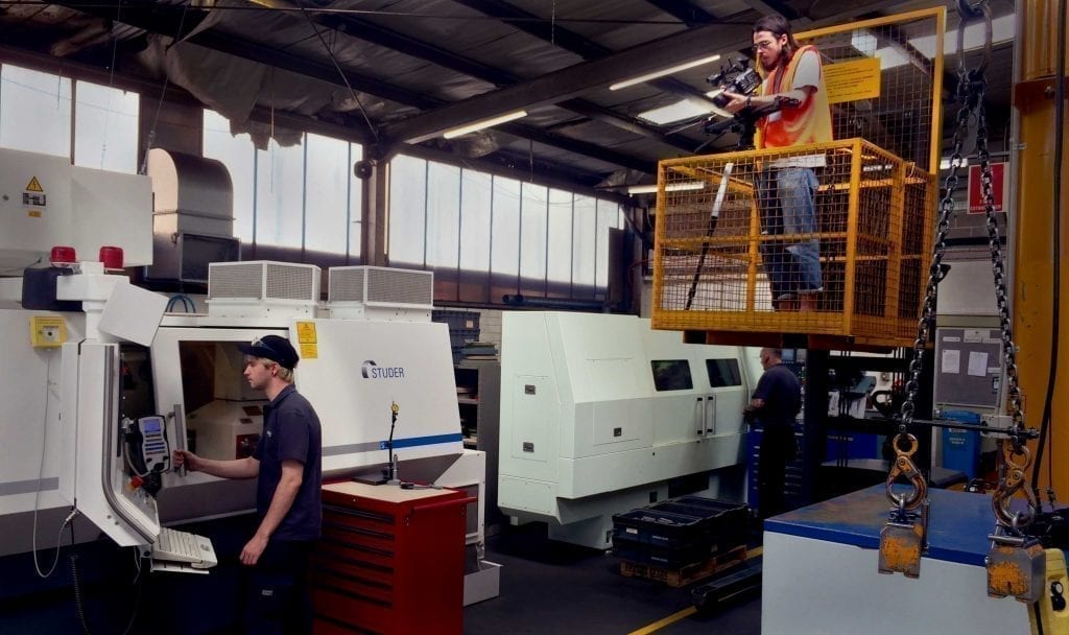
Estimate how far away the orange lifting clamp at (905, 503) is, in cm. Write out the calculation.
Opposite edges: (911, 433), (896, 573)
True size ≈ 34.6 cm
Size in pixels = √((911 − 896)² + (573 − 433)²) = 141 px
Focal length ≈ 860 px
Distance = focal length × true size / size in pixels = 860 × 34.6 / 141 = 211.0 cm
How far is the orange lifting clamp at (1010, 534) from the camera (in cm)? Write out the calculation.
Opposite edges: (1013, 439), (1013, 599)
True size ≈ 35.8 cm
Size in pixels = 599 − 439 = 160 px
Distance = focal length × true size / size in pixels = 860 × 35.8 / 160 = 192.4 cm
